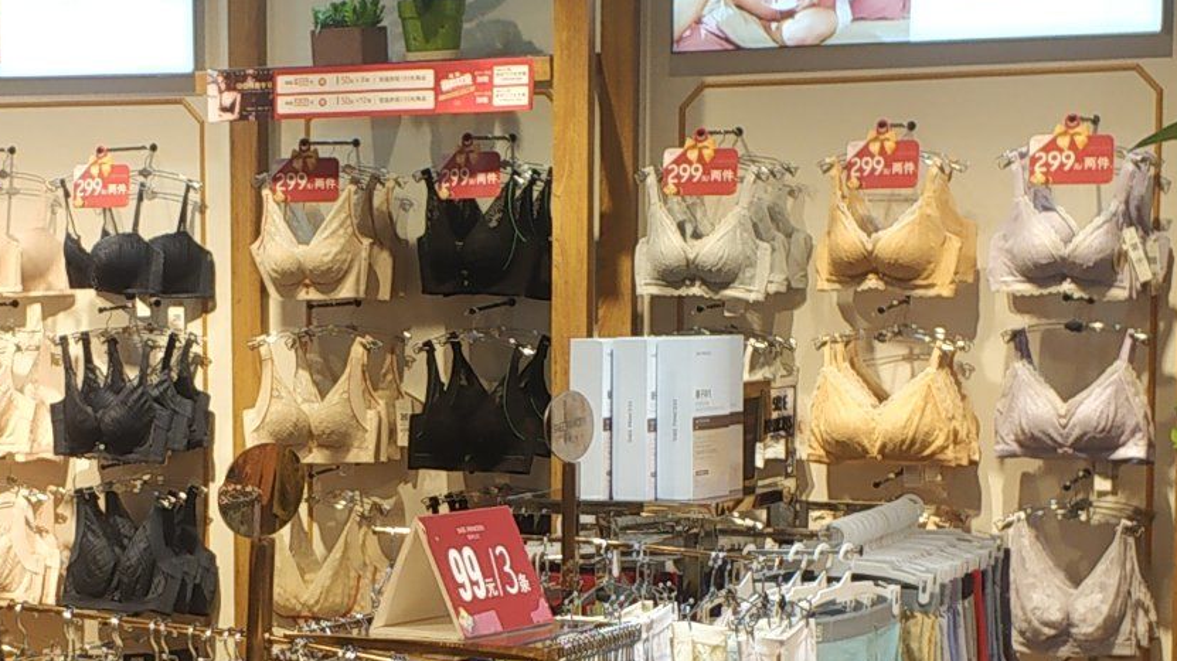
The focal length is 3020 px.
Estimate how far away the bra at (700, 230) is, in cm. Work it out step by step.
Edge pixels: (635, 248), (779, 249)
True size ≈ 26.6 cm
Size in pixels = √((779 − 635)² + (249 − 248)²) = 144 px
Distance from the camera = focal length × true size ÷ size in pixels = 3020 × 26.6 ÷ 144 = 557.9 cm
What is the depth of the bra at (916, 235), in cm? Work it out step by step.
Edge pixels: (812, 262), (976, 262)
True size ≈ 31.0 cm
Size in pixels = 976 − 812 = 164 px
Distance from the camera = focal length × true size ÷ size in pixels = 3020 × 31.0 ÷ 164 = 570.9 cm
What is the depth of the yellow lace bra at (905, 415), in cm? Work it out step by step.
Edge pixels: (804, 417), (976, 417)
True size ≈ 31.5 cm
Size in pixels = 976 − 804 = 172 px
Distance from the camera = focal length × true size ÷ size in pixels = 3020 × 31.5 ÷ 172 = 553.1 cm
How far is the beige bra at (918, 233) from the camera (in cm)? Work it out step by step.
Edge pixels: (812, 264), (976, 264)
True size ≈ 31.1 cm
Size in pixels = 976 − 812 = 164 px
Distance from the camera = focal length × true size ÷ size in pixels = 3020 × 31.1 ÷ 164 = 572.7 cm
